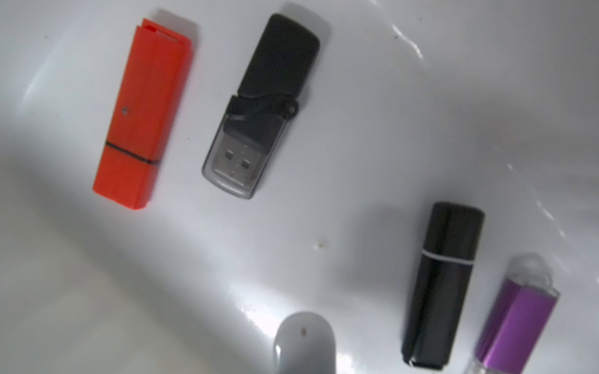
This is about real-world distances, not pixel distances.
Q: how far away is pixel (206,185) from pixel (500,309)
A: around 11.4 centimetres
Q: What depth would a depth sensor at the camera report for pixel (206,185)?
A: around 12.1 centimetres
Q: Camera-to-pixel (282,248) range?
A: around 12.3 centimetres
Q: What's the camera depth reading for pixel (373,127)?
A: around 11.9 centimetres
Q: How far is pixel (282,248) located from pixel (365,0)?
A: around 8.0 centimetres
